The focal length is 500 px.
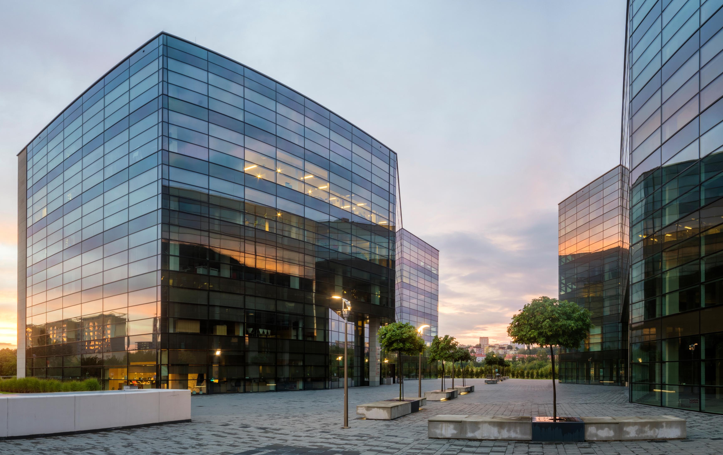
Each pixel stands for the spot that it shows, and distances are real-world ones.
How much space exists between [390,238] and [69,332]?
109ft

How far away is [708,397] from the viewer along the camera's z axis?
22.0m

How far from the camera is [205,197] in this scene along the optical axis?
38.5 metres

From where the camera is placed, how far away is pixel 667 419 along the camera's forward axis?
47.9ft

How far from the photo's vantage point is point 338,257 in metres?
49.5

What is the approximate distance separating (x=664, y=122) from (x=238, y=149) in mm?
30073

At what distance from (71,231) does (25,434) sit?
37003 mm

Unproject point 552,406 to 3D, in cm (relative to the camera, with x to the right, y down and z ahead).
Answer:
(1091, 1026, 2868)

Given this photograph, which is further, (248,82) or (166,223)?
(248,82)

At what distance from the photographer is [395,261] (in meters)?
65.5

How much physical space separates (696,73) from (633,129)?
7.19m

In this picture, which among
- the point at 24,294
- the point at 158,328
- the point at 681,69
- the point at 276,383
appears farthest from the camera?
the point at 24,294

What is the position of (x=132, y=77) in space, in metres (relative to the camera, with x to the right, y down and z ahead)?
(-18.73, -12.31, 40.82)

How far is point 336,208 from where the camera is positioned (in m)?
50.1

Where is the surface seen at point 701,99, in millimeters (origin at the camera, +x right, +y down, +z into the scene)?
(15871, -5960, 23565)

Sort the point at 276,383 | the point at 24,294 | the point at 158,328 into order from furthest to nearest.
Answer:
the point at 24,294
the point at 276,383
the point at 158,328

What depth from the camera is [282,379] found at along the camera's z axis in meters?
42.6

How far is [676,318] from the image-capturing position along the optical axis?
81.8ft

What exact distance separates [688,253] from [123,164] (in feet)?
129

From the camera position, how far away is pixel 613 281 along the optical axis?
187 feet

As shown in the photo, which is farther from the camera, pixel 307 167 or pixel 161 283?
pixel 307 167

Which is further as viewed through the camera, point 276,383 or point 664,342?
point 276,383

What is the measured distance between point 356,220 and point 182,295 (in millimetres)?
20973
